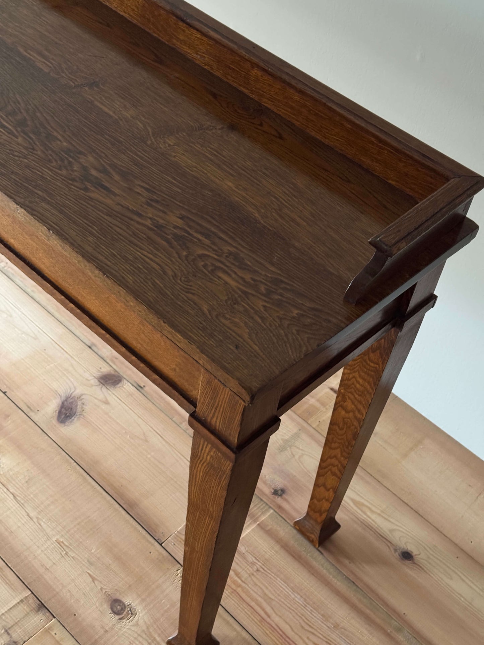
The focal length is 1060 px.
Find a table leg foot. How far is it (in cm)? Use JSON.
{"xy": [317, 530], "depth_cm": 208.8}
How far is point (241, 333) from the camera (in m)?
1.439
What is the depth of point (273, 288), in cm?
150.4
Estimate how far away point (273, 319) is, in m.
1.466
